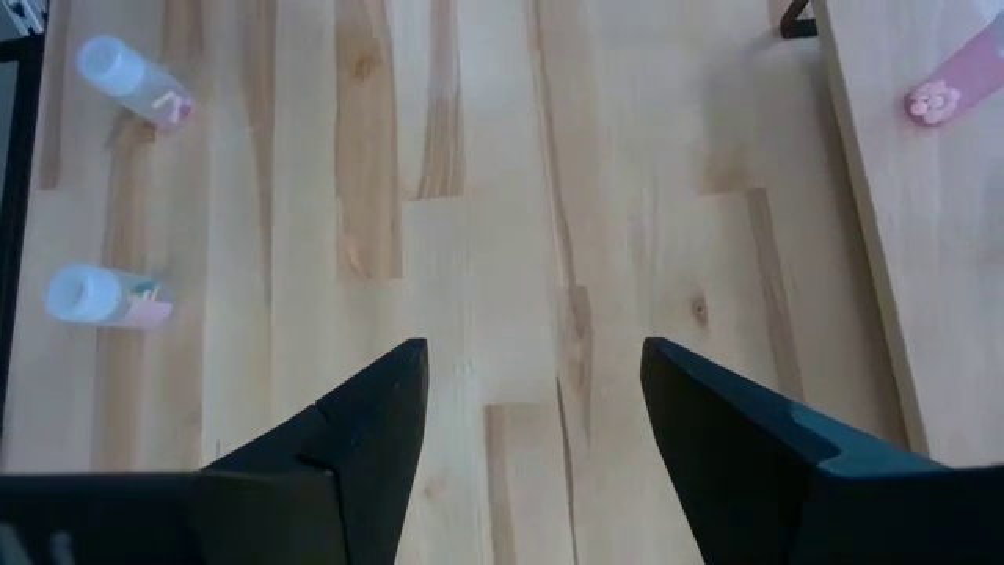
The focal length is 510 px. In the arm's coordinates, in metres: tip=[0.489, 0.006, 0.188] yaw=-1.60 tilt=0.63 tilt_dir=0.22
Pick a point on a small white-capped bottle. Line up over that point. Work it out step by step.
Small white-capped bottle: at (123, 76)
Going straight down, the gripper lands at: (575, 394)
Gap right in the picture ≈ -0.263 m
Gap up in the picture ≈ 0.185 m
Picture right, in the arm's axes = (cos(yaw), sin(yaw)) = (cos(-1.60), sin(-1.60)) = (-0.029, -1.000)
Picture up, in the arm's axes = (-sin(yaw), cos(yaw)) = (1.000, -0.029)
Move = gap right × picture right + gap up × picture up = -0.263 × (-0.029, -1.000) + 0.185 × (1.000, -0.029) = (0.193, 0.258) m
Goal = tip + move = (0.489, 0.006) + (0.193, 0.258) = (0.682, 0.264) m
Length of the move = √(0.193² + 0.258²) = 0.322 m
Lined up before moving (within 0.02 m)? 0.322 ≥ 0.02, so no
